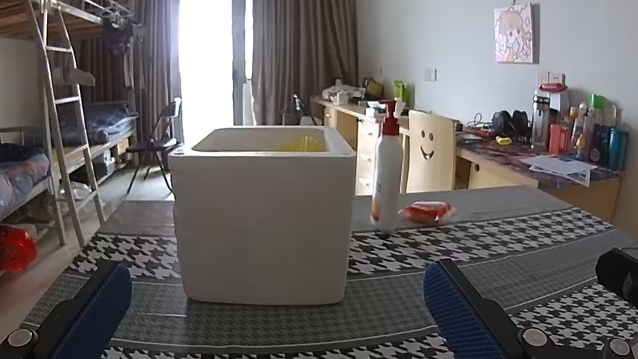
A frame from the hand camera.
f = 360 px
How do the chair @ (432, 149) and the white foam box @ (263, 218) compare, which is closer to the camera?
white foam box
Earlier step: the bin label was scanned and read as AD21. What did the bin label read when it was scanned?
The bin label read AD21.
I want to know how far the chair @ (432, 149) is from the white foam box @ (263, 218). Answer in millimetres. Digits only.
1177
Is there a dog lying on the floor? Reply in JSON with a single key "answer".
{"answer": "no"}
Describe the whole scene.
A table with a houndstooth-patterned cover stands in the foreground, holding a white open-topped box, a white bottle with a red pump and a red packet. Behind it are bunk beds with a ladder on the left, a bright window with dark curtains, and a long desk cluttered with bottles and other items along the right wall. Blue-padded gripper parts show at the bottom of the view.
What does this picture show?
It shows a dorm-style room with a white box, a pump bottle and a small red packet on a table covered with a patterned cloth.
